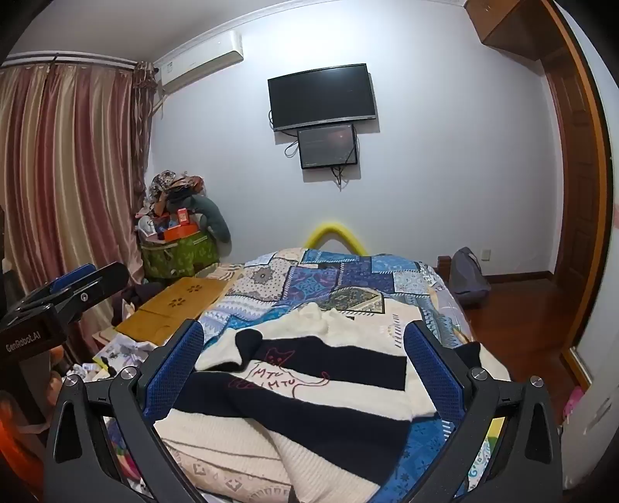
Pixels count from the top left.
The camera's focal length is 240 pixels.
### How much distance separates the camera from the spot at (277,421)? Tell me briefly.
Around 0.23 m.

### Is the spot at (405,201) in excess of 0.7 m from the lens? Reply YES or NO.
YES

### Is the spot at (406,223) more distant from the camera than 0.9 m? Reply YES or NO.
YES

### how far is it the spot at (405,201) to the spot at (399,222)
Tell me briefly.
That's roughly 0.16 m.

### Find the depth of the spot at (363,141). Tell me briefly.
I'd estimate 1.50 m.

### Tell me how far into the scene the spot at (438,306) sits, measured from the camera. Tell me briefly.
About 0.65 m.

